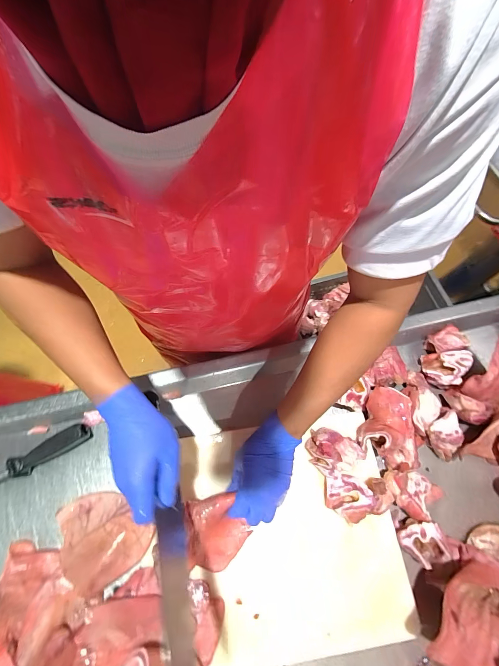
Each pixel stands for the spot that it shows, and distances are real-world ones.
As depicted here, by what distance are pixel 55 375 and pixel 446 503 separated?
5.008 ft

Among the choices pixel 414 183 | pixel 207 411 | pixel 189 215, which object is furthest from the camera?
pixel 207 411

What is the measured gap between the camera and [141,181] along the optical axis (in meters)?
0.167

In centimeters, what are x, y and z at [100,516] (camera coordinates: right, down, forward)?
(-23.0, 28.2, 44.1)

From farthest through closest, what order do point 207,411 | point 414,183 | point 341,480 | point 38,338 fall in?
1. point 207,411
2. point 341,480
3. point 38,338
4. point 414,183

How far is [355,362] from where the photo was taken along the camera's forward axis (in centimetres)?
35.7

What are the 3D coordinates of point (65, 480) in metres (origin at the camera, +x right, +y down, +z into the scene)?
(-0.301, 0.241, 0.469)

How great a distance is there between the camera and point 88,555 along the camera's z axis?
0.411 metres

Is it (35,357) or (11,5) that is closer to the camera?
(11,5)

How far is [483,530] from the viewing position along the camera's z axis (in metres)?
0.427

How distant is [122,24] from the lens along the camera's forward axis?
0.114 metres

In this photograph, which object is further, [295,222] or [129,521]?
[129,521]

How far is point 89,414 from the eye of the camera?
0.494 metres

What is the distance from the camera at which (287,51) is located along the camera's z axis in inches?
5.44

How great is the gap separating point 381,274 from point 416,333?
0.325m

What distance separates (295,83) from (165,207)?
9.7 cm

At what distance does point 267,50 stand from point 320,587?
572mm

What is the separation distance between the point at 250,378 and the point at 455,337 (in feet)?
1.201

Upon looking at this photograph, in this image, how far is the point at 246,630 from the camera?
1.267 ft

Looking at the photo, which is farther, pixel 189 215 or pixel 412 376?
pixel 412 376

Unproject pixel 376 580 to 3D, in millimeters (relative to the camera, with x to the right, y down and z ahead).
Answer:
(179, 349, 405)

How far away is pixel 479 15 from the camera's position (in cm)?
13.7

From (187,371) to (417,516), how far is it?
424 millimetres
